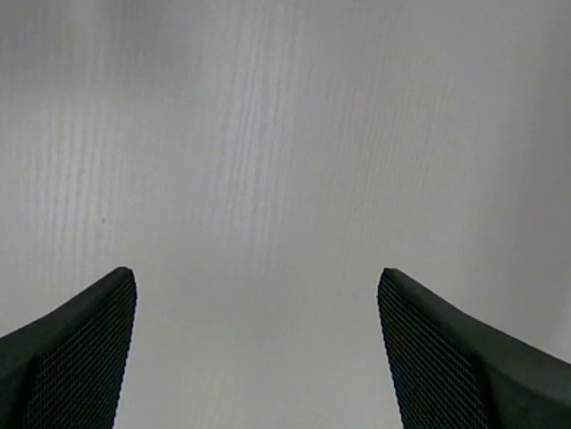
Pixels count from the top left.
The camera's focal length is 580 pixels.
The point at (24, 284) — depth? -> 262 mm
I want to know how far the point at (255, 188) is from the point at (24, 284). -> 119 mm
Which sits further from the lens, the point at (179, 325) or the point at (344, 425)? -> The point at (344, 425)
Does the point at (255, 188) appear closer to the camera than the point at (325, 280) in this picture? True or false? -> True
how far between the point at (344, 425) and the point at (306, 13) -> 282 mm
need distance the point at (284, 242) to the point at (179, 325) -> 72 mm
